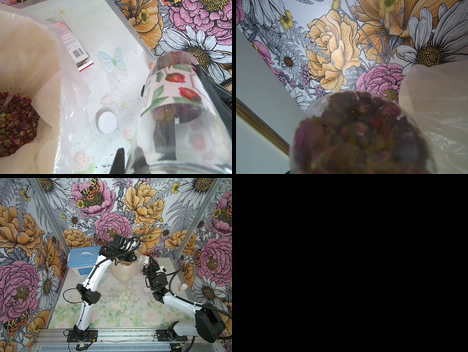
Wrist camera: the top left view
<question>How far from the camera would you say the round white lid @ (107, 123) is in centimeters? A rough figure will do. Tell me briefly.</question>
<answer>That's 45 centimeters.</answer>
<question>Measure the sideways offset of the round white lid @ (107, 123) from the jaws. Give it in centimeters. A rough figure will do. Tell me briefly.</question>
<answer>7 centimeters to the left or so.</answer>
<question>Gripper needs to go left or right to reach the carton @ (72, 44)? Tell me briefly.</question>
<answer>Hmm, left.</answer>
